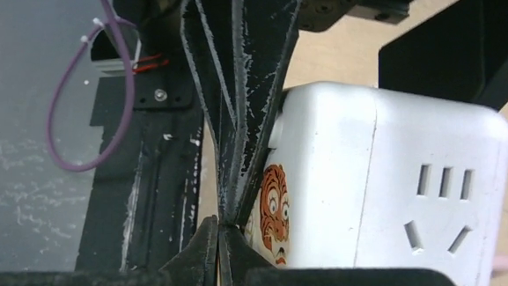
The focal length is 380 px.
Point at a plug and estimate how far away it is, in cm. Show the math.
Location: (380, 198)
Opposite edges: (267, 164), (501, 210)
Size in pixels = √((501 - 267)² + (210 - 164)²) = 238 px
Physical size ≈ 6.2 cm
Depth = focal length × physical size / size in pixels = 380 × 6.2 / 238 = 9.9 cm
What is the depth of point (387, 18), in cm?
15.5
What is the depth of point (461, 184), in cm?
9.6
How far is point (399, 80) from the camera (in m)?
0.15
